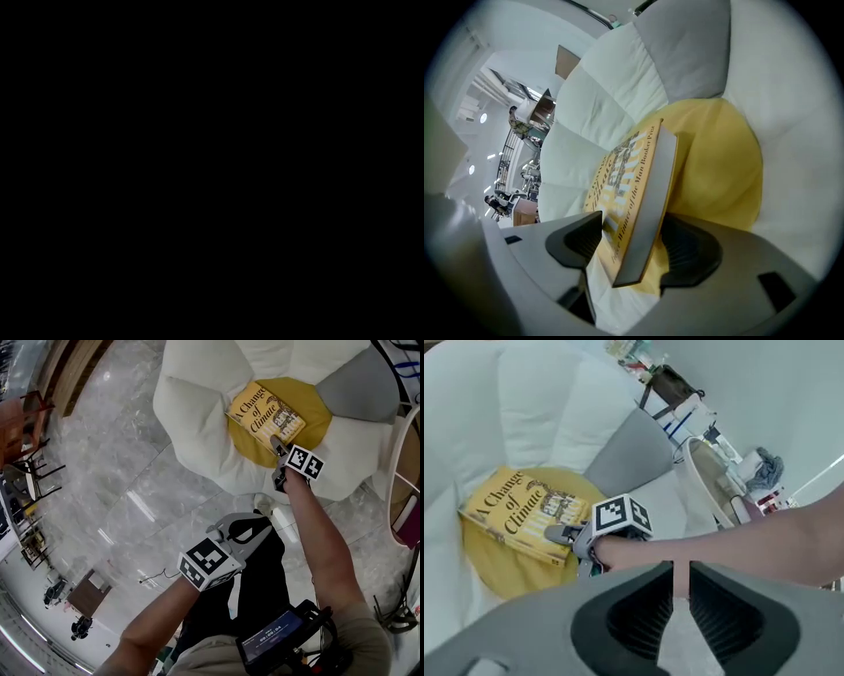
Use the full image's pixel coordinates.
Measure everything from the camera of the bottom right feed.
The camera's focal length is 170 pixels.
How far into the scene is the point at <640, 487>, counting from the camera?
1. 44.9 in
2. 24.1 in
2
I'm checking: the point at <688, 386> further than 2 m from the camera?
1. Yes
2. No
2
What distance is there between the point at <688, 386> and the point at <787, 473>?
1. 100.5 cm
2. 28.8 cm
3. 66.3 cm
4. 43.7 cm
1
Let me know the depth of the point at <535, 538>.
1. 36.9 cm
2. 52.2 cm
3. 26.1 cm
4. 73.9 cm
1
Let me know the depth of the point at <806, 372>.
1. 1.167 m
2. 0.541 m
2
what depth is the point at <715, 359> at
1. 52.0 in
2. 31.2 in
2
